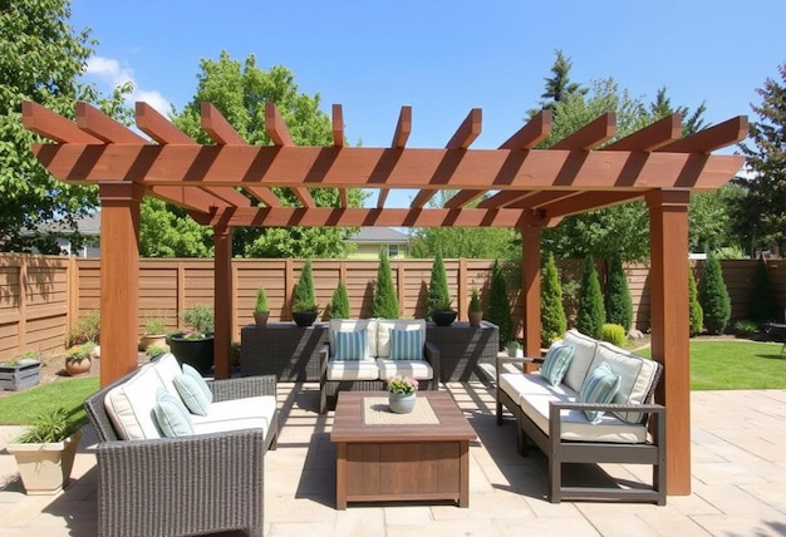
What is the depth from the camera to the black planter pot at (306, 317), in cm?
728.1
